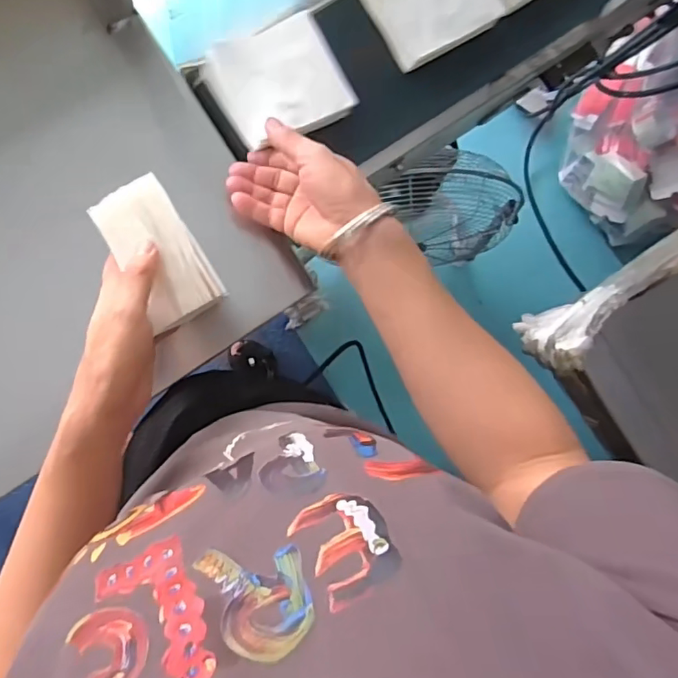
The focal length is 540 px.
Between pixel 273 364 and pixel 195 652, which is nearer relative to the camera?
pixel 195 652

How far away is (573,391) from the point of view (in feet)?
1.75

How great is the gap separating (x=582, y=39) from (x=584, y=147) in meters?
0.98

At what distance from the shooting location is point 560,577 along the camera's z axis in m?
0.22

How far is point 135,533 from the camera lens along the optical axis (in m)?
0.27

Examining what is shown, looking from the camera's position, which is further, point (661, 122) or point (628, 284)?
point (661, 122)

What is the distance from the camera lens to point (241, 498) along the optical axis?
10.48 inches

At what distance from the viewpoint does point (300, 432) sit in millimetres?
294

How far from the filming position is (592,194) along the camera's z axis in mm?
1427

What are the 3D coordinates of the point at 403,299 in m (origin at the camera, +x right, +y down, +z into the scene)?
(0.043, -0.030, 0.404)

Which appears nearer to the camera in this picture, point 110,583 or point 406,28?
point 110,583

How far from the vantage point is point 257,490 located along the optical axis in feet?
0.88

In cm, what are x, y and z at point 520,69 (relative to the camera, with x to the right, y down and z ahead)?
(17.5, -27.1, 55.6)

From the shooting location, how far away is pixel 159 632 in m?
0.22

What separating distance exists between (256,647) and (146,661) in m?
0.05

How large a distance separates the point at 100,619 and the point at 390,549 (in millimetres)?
130

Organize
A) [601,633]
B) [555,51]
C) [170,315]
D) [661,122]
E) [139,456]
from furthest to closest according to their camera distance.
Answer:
[661,122] > [555,51] > [139,456] > [170,315] > [601,633]

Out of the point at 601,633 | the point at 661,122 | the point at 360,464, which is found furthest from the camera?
the point at 661,122

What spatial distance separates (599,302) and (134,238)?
0.41m

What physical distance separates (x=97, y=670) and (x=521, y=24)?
68.4 centimetres

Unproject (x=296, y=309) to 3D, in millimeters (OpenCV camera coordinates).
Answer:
(-106, -70, 1225)

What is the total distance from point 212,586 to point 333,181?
278 mm

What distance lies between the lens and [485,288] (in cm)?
150.3
